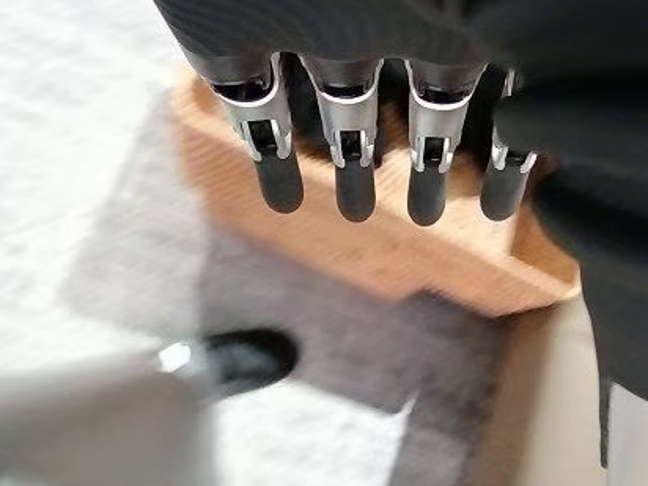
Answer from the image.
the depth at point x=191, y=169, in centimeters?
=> Roughly 44.6 centimeters from the viewpoint.
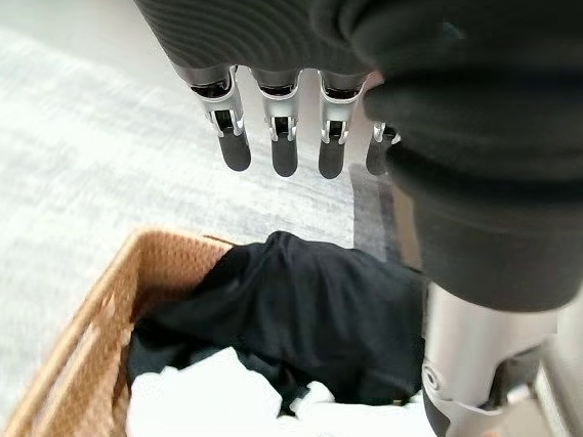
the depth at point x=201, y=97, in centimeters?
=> Roughly 13.3 centimeters from the viewpoint.
